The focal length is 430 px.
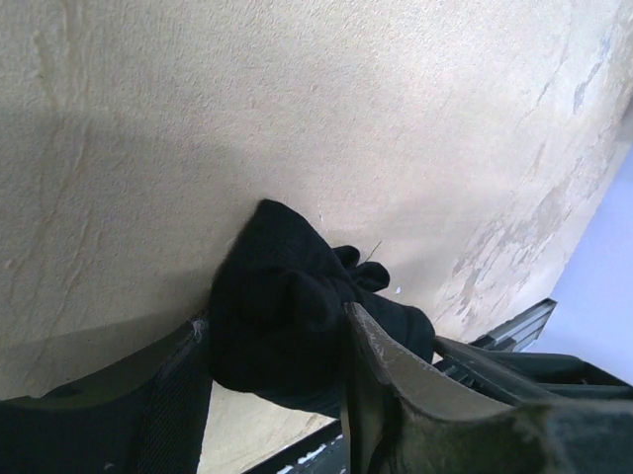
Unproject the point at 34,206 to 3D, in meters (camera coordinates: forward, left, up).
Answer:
(0.093, 0.063, 0.007)

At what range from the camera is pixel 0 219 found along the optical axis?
8.9 centimetres

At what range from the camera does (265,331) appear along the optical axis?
138 mm

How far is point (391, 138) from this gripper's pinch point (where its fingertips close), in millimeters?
86

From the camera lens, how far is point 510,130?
26.8 cm

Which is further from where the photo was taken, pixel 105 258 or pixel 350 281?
pixel 350 281

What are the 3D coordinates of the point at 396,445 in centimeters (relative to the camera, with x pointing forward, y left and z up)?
(7.0, -1.3, -3.5)

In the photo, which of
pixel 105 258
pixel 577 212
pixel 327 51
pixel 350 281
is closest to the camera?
pixel 105 258

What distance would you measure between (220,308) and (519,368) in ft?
0.447

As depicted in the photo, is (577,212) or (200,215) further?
(577,212)

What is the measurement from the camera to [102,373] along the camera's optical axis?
0.084 meters

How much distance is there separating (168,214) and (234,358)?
0.050m

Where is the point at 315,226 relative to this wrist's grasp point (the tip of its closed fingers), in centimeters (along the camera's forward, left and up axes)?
(2.1, -1.0, 3.0)

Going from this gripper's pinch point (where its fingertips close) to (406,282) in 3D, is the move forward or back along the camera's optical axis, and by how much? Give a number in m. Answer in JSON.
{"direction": "forward", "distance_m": 0.109}

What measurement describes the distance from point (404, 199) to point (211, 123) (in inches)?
4.70

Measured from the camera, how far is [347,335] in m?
0.135

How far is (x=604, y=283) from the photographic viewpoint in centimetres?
65.1

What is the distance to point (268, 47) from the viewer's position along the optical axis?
4.66 inches

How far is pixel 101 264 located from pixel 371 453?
0.082m

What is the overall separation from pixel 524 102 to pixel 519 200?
0.339 feet

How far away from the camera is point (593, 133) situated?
422mm

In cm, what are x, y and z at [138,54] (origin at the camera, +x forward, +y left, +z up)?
(9.5, 4.0, 4.1)

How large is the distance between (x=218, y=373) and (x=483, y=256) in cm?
26.4

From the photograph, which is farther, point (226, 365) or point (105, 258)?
point (226, 365)

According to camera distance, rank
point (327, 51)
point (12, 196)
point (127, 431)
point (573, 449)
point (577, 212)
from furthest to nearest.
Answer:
point (577, 212), point (327, 51), point (12, 196), point (127, 431), point (573, 449)

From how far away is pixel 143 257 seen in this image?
119 mm

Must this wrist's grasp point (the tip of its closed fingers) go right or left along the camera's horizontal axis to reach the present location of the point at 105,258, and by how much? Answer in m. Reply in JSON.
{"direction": "left", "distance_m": 0.045}
